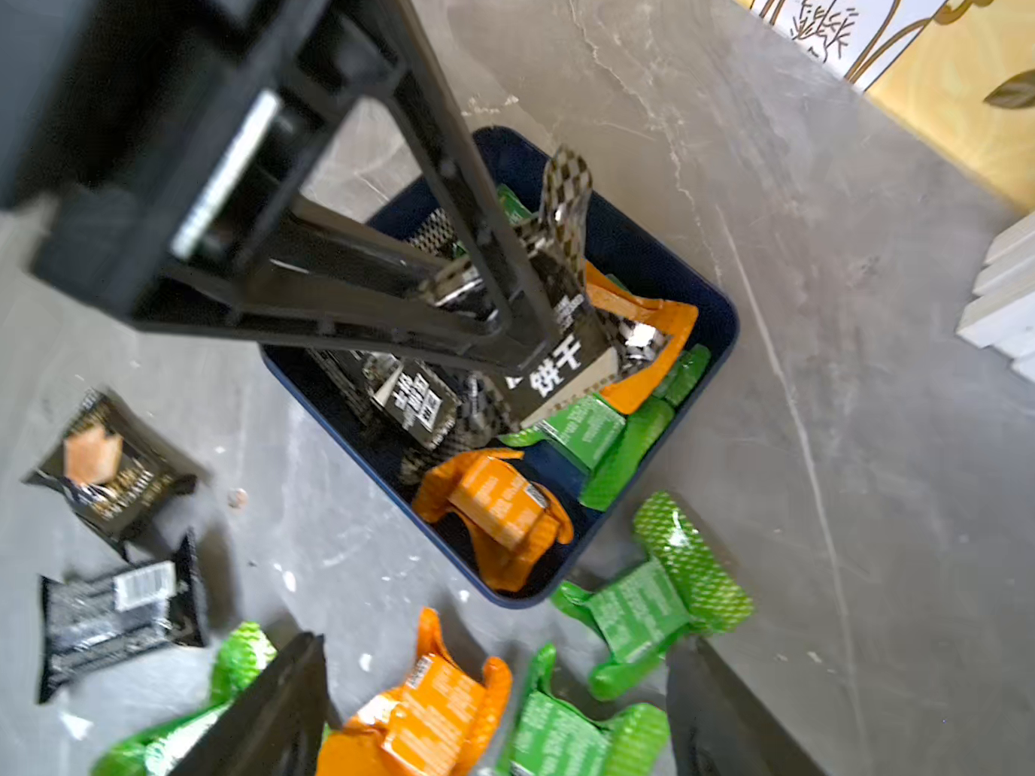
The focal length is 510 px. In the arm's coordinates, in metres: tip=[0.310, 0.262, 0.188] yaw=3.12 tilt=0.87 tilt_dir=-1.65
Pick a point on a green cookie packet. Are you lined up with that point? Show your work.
Green cookie packet: at (585, 765)
Where the gripper would land if lowered vertically: (463, 622)
Gap right in the picture ≈ 0.057 m
Gap up in the picture ≈ -0.055 m
Picture right, in the arm's axes = (cos(yaw), sin(yaw)) = (cos(3.12), sin(3.12)) = (-1.000, 0.022)
Picture up, in the arm's axes = (-sin(yaw), cos(yaw)) = (-0.022, -1.000)
Move = gap right × picture right + gap up × picture up = 0.057 × (-1.000, 0.022) + (-0.055) × (-0.022, -1.000) = (-0.056, 0.056) m
Goal = tip + move = (0.310, 0.262) + (-0.056, 0.056) = (0.254, 0.318) m
Length of the move = √((-0.056)² + 0.056²) = 0.079 m
Lined up (within 0.02 m)? 0.079 ≥ 0.02, so no
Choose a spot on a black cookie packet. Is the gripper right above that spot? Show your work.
Black cookie packet: at (113, 617)
Where the gripper would land if lowered vertically: (463, 622)
Gap right in the picture ≈ -0.165 m
Gap up in the picture ≈ 0.001 m
Picture right, in the arm's axes = (cos(yaw), sin(yaw)) = (cos(3.12), sin(3.12)) = (-1.000, 0.022)
Picture up, in the arm's axes = (-sin(yaw), cos(yaw)) = (-0.022, -1.000)
Move = gap right × picture right + gap up × picture up = -0.165 × (-1.000, 0.022) + 0.001 × (-0.022, -1.000) = (0.165, -0.005) m
Goal = tip + move = (0.310, 0.262) + (0.165, -0.005) = (0.475, 0.257) m
Length of the move = √(0.165² + (-0.005)²) = 0.165 m
Lined up (within 0.02 m)? 0.165 ≥ 0.02, so no
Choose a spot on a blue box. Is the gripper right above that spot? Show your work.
Blue box: at (630, 257)
Where the gripper would land if lowered vertically: (463, 622)
Gap right in the picture ≈ 0.093 m
Gap up in the picture ≈ 0.182 m
Picture right, in the arm's axes = (cos(yaw), sin(yaw)) = (cos(3.12), sin(3.12)) = (-1.000, 0.022)
Picture up, in the arm's axes = (-sin(yaw), cos(yaw)) = (-0.022, -1.000)
Move = gap right × picture right + gap up × picture up = 0.093 × (-1.000, 0.022) + 0.182 × (-0.022, -1.000) = (-0.097, -0.180) m
Goal = tip + move = (0.310, 0.262) + (-0.097, -0.180) = (0.213, 0.082) m
Length of the move = √((-0.097)² + (-0.180)²) = 0.204 m
Lined up (within 0.02 m)? 0.204 ≥ 0.02, so no
